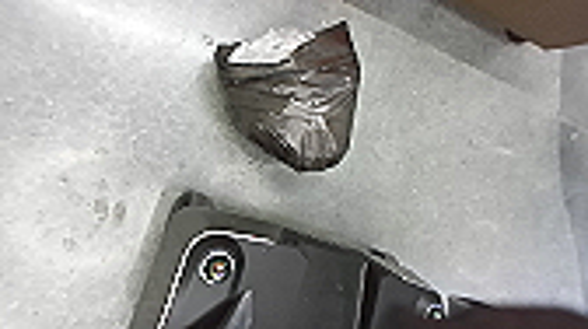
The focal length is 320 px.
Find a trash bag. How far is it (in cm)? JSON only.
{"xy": [292, 96], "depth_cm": 63.1}
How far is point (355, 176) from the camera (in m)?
0.99
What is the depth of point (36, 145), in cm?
65.8
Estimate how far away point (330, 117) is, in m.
0.65
